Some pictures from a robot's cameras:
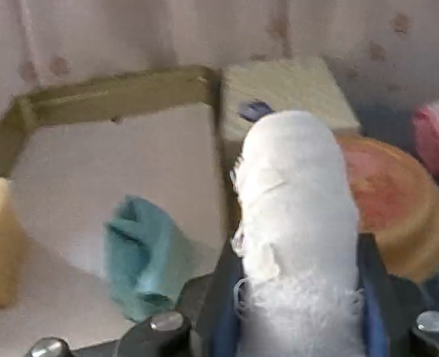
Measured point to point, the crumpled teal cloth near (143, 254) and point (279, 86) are 16.5 centimeters apart.
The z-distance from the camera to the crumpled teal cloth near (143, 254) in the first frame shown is 22.0 centimeters.
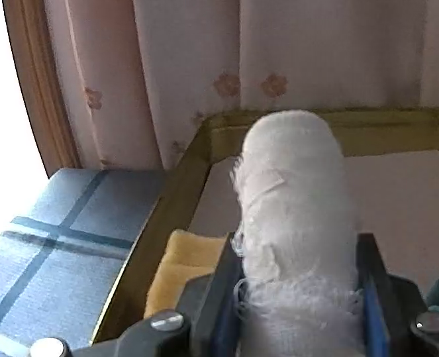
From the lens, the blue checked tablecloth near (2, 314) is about 22.3 centimeters away.
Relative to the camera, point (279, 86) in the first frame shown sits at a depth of 30.2 centimeters.
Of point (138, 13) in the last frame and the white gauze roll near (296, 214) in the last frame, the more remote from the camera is point (138, 13) in the last frame.
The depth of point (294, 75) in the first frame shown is 31.5 centimeters.
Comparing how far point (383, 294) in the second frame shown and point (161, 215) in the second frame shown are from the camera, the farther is point (161, 215) in the second frame shown.
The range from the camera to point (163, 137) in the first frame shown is 34.8 centimeters.
